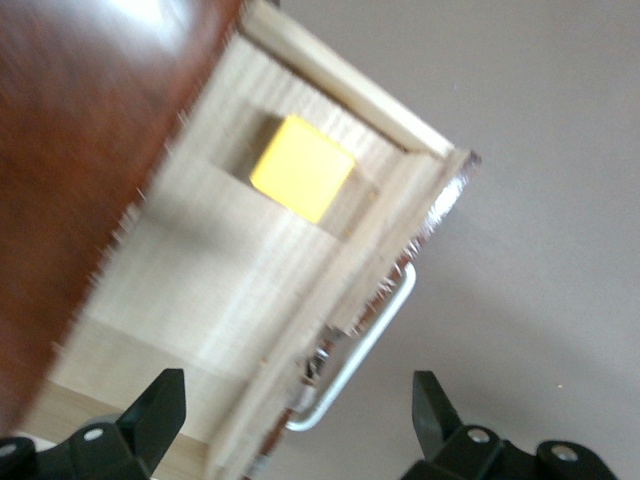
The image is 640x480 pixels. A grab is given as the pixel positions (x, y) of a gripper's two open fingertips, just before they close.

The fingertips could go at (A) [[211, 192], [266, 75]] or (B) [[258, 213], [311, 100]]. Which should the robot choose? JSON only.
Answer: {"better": "B", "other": "slips"}

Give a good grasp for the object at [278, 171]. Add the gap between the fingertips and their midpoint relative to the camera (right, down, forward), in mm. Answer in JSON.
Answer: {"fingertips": [[249, 134], [339, 194]], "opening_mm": 72, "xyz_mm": [-18, -53, 261]}

